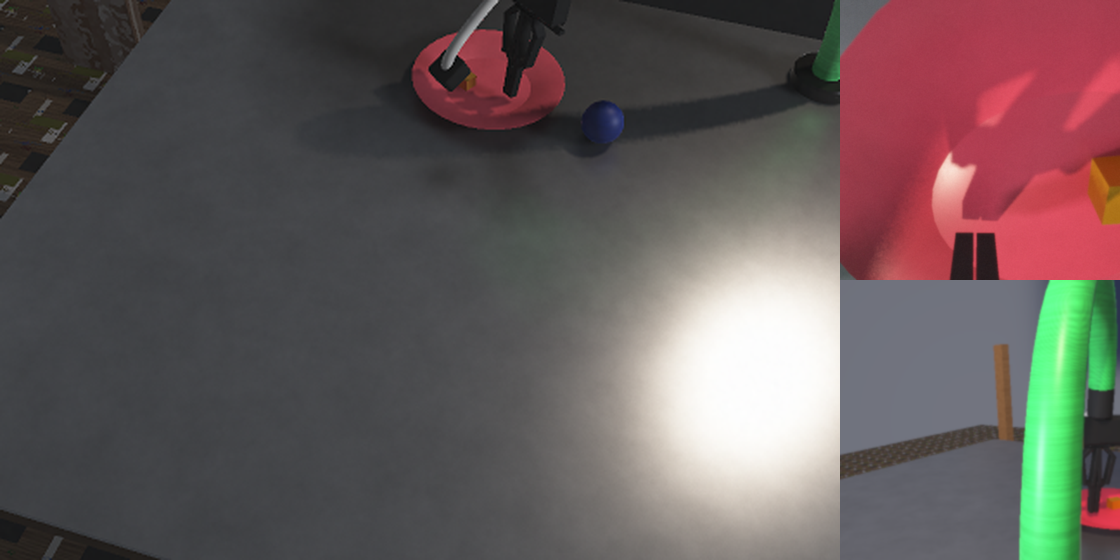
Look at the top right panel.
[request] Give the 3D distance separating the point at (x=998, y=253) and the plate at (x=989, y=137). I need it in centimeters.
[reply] 7.1 centimeters.
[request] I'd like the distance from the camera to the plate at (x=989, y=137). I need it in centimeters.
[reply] 9.3 centimeters.
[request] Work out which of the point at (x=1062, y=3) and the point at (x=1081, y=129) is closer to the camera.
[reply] The point at (x=1062, y=3).
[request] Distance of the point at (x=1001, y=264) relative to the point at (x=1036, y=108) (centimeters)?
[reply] 9.3 centimeters.
